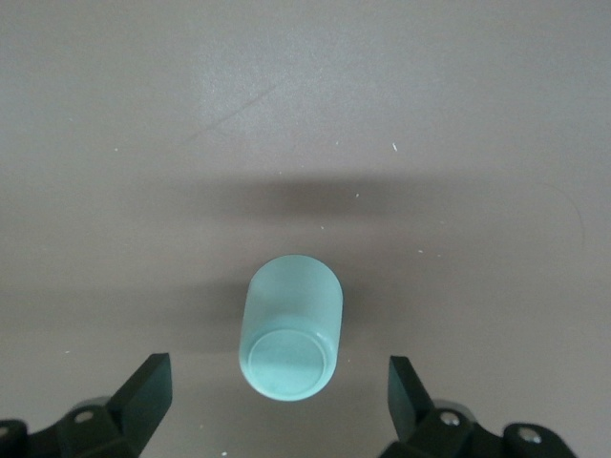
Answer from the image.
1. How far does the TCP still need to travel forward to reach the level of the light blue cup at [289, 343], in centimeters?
4 centimeters
